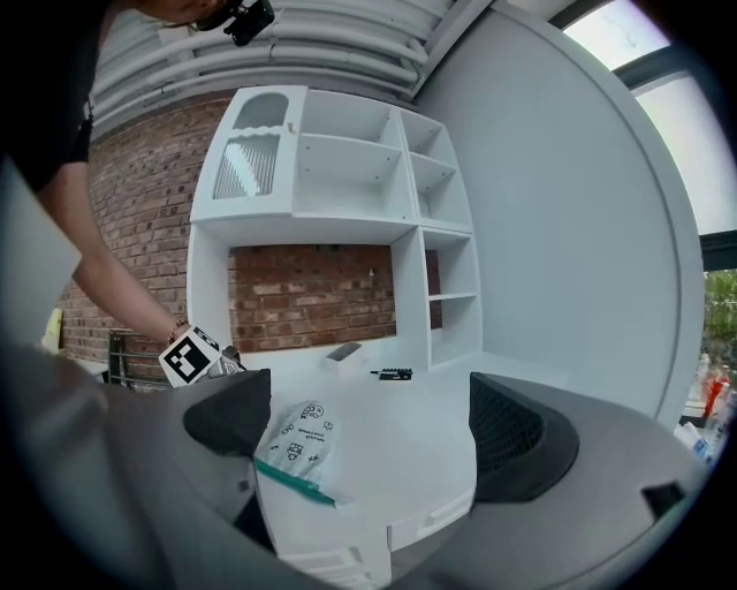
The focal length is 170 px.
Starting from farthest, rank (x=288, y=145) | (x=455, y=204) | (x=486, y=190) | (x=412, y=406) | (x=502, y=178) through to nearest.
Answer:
(x=455, y=204)
(x=486, y=190)
(x=502, y=178)
(x=288, y=145)
(x=412, y=406)

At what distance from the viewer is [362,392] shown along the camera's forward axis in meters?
0.445

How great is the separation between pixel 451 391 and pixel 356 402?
0.845ft

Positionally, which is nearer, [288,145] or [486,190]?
[288,145]

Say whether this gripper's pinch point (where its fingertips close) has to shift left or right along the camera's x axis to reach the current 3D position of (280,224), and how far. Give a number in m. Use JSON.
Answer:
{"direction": "left", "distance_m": 0.258}

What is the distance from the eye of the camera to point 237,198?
378 mm

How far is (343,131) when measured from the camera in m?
0.708

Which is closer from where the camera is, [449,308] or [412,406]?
[412,406]

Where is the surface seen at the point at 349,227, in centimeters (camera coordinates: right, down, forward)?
(-6.4, -20.9, 55.8)

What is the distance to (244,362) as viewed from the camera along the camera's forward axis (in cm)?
55.9

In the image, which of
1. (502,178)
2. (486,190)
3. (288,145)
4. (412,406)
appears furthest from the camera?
(486,190)

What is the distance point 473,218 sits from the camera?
67.1 cm

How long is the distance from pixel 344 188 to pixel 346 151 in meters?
0.192

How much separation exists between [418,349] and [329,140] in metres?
0.823

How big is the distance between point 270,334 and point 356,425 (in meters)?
0.549

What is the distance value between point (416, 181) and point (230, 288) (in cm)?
99.5

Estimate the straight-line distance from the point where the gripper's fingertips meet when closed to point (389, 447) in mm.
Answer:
269

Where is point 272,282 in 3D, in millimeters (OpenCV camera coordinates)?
(-415, -31, 690)

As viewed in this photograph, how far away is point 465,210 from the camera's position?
66.9 cm

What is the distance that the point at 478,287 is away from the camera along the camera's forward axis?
662 mm

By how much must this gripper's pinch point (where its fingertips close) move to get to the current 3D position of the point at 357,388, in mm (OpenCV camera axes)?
(-26, 235, 359)

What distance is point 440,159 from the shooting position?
29.14 inches

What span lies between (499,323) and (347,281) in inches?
27.18

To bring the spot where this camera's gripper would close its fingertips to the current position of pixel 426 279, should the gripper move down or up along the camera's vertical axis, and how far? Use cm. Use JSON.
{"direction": "up", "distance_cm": 8.9}

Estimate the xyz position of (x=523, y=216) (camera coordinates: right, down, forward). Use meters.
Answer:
(0.593, -0.285, 0.505)

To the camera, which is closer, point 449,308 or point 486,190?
point 486,190

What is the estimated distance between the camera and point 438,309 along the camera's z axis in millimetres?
903
